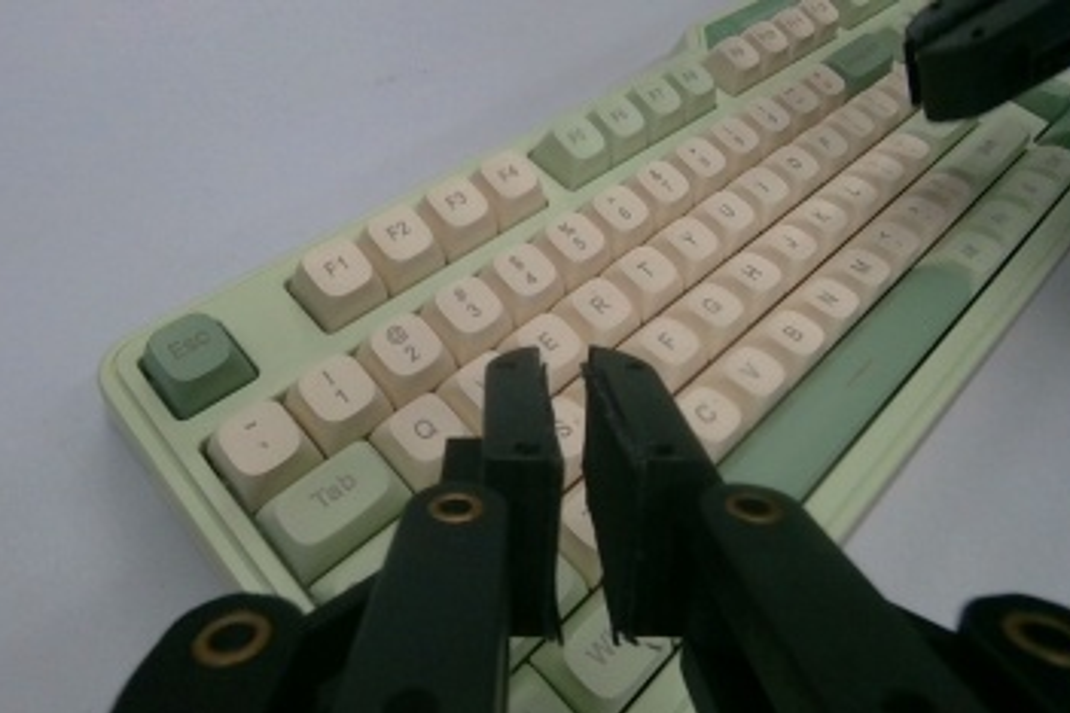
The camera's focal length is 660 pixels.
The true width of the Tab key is 0.017 m.
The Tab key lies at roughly 0.132 m from the camera.
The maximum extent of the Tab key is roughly 0.026 m.
